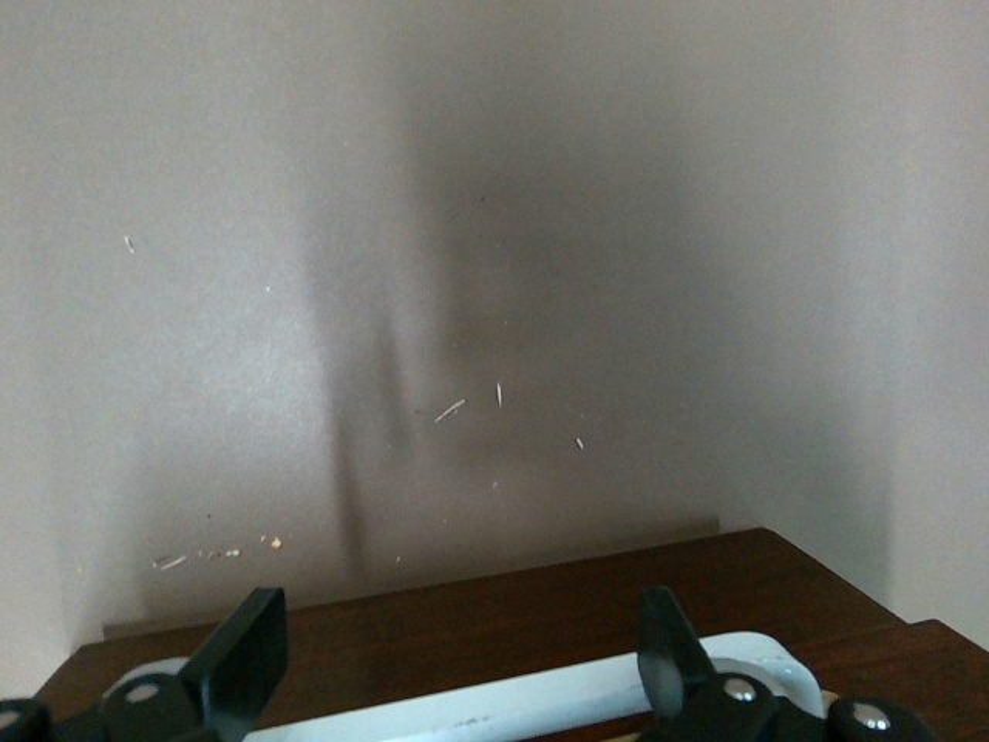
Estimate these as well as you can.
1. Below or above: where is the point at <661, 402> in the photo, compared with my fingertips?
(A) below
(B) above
B
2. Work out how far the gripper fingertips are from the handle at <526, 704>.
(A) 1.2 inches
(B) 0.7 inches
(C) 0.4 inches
A
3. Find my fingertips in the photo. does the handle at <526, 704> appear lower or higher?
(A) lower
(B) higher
A
